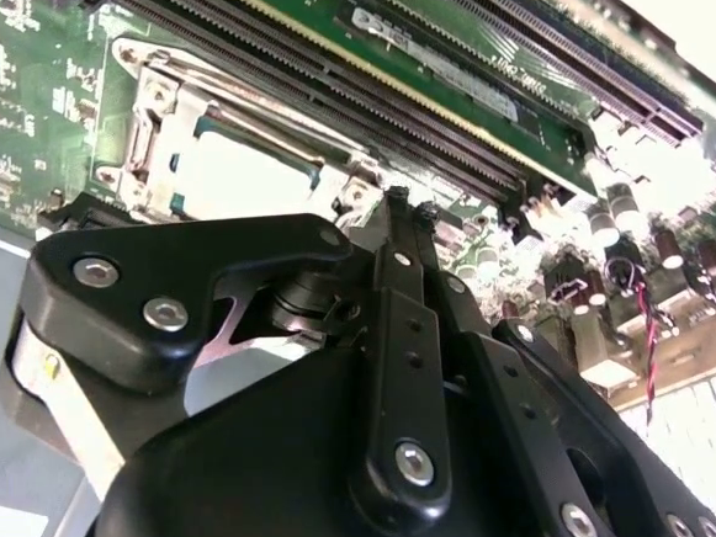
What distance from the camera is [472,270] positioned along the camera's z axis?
0.190 metres

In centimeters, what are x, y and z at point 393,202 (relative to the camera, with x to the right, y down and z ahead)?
(1.1, -2.0, 15.1)

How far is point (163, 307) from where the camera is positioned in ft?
0.242

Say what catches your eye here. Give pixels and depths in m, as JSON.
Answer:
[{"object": "cpu", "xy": [232, 174], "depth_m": 0.163}]

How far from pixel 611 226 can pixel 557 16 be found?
0.072m

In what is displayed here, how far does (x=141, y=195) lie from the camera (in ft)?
0.590

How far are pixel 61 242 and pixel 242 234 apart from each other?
3.3cm

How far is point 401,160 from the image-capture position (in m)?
0.159

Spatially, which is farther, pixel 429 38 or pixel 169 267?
pixel 429 38

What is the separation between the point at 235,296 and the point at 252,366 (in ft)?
0.500

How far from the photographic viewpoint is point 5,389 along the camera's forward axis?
8.1cm

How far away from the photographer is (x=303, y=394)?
75 millimetres

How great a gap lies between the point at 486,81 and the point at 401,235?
4.6 centimetres

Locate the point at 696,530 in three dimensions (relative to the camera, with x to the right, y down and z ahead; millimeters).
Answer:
(54, 42, 78)

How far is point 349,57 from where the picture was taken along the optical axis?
102mm

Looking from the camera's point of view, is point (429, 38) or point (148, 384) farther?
point (429, 38)

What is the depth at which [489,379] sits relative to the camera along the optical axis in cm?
8.7
